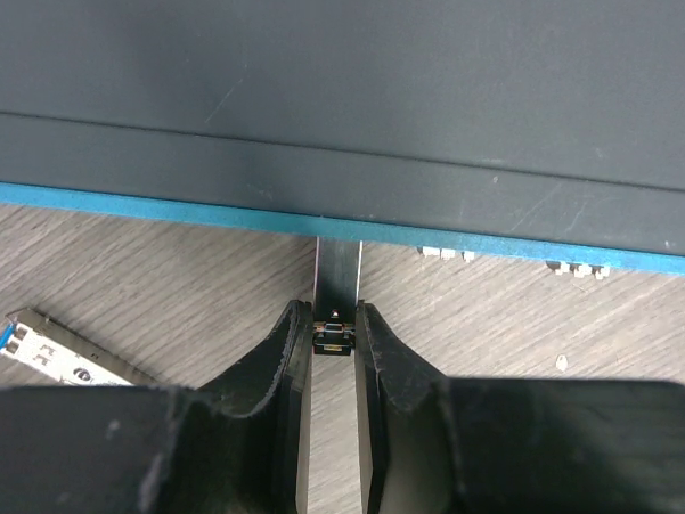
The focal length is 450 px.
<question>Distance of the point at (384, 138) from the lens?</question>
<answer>Approximately 10.1 centimeters.</answer>
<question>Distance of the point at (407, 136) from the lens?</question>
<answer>Approximately 10.1 centimeters.</answer>
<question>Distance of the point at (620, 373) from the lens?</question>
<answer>Approximately 16.8 centimeters.</answer>
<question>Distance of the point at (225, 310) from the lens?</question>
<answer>Approximately 15.7 centimeters.</answer>
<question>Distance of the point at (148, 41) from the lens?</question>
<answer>Approximately 9.4 centimeters.</answer>
